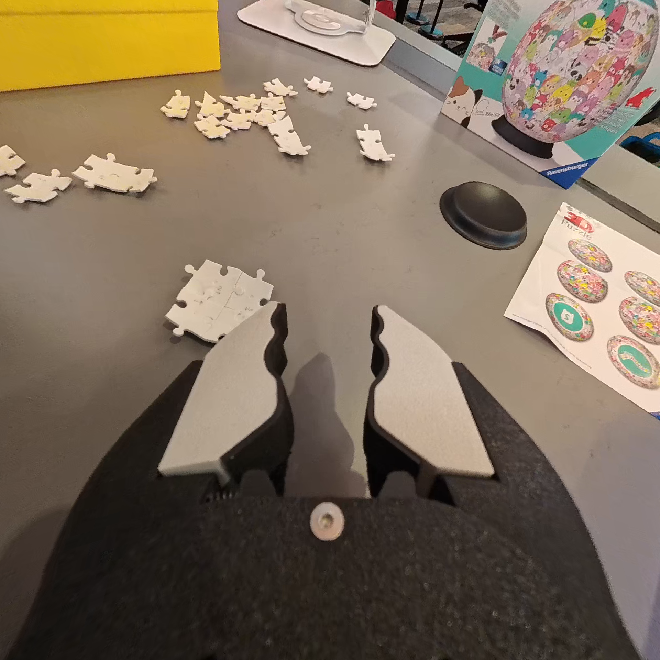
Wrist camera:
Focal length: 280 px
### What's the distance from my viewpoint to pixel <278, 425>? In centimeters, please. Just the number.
7.1

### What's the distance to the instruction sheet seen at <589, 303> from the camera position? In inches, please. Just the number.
9.6

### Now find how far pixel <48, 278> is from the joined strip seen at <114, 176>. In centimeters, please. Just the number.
10.1

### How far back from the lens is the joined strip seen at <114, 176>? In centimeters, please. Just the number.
22.2

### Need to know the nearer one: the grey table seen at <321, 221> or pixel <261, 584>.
pixel <261, 584>

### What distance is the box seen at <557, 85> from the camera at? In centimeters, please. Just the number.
28.9

